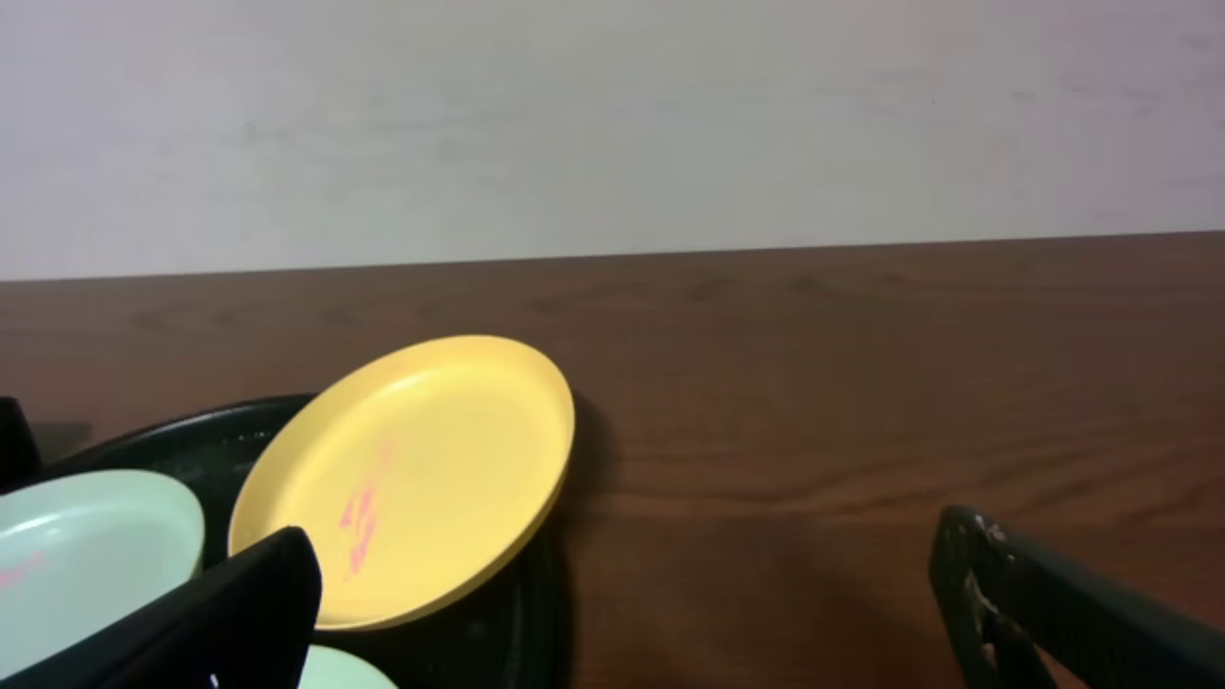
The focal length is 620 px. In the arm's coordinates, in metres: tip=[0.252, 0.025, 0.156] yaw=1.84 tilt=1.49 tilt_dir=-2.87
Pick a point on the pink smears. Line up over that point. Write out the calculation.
Pink smears: pixel (364, 506)
Spot straight below the gripper: below the image
Error right in the image ≈ -0.143 m
Error up in the image ≈ 0.180 m
Image right, in the arm's axes = (cos(yaw), sin(yaw)) = (cos(1.84), sin(1.84)) = (-0.266, 0.964)
Image up, in the arm's axes = (-sin(yaw), cos(yaw)) = (-0.964, -0.266)
Move = error right · image right + error up · image up = -0.143 · (-0.266, 0.964) + 0.180 · (-0.964, -0.266) = (-0.135, -0.186) m
Goal = tip + move = (0.252, 0.025) + (-0.135, -0.186) = (0.117, -0.161) m
Length of the move = √((-0.135)² + (-0.186)²) = 0.230 m
Lined up before moving (within 0.02 m)? 0.230 ≥ 0.02, so no
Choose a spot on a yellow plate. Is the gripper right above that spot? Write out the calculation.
Yellow plate: pixel (412, 460)
Spot straight below the gripper: below the image
Error right in the image ≈ -0.123 m
Error up in the image ≈ 0.207 m
Image right, in the arm's axes = (cos(yaw), sin(yaw)) = (cos(1.84), sin(1.84)) = (-0.266, 0.964)
Image up, in the arm's axes = (-sin(yaw), cos(yaw)) = (-0.964, -0.266)
Move = error right · image right + error up · image up = -0.123 · (-0.266, 0.964) + 0.207 · (-0.964, -0.266) = (-0.167, -0.174) m
Goal = tip + move = (0.252, 0.025) + (-0.167, -0.174) = (0.085, -0.149) m
Length of the move = √((-0.167)² + (-0.174)²) = 0.241 m
Lined up (within 0.02 m)? 0.241 ≥ 0.02, so no
